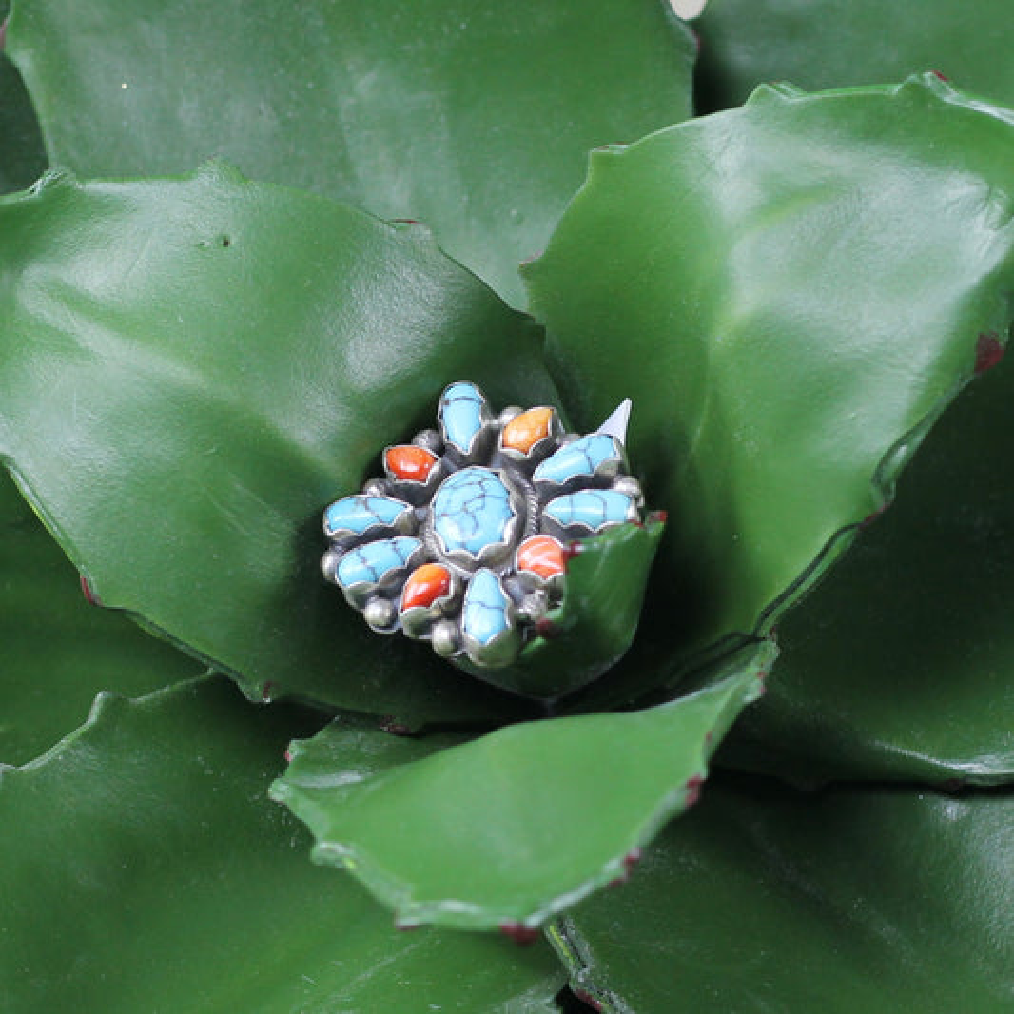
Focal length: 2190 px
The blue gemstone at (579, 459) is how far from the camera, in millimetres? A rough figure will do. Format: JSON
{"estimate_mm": 272}
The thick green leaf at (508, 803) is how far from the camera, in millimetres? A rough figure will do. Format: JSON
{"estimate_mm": 231}
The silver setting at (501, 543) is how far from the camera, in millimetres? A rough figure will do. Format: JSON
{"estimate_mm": 269}
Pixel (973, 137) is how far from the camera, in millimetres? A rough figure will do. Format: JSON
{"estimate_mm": 256}
